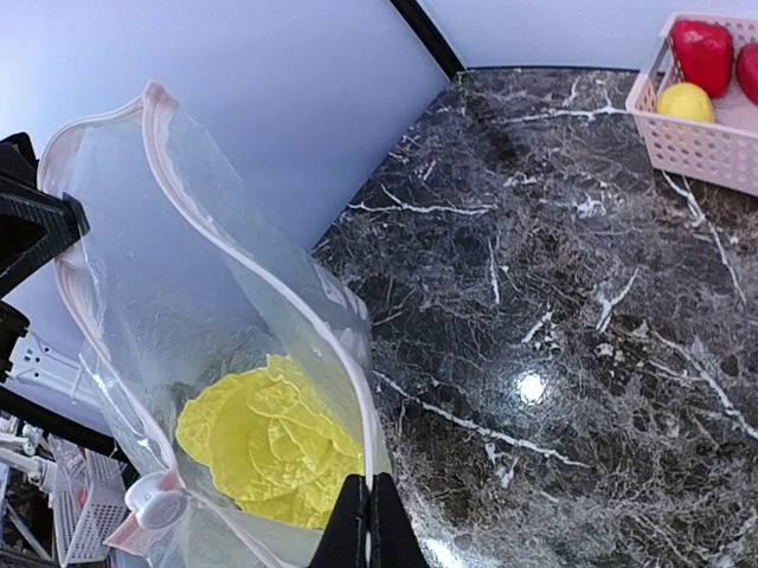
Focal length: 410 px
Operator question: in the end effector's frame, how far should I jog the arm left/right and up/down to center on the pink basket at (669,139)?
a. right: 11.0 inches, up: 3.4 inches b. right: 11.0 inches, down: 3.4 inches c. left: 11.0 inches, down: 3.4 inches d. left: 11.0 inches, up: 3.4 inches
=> a.
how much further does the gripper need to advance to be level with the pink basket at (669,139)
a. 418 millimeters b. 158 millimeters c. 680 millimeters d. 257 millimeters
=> d.
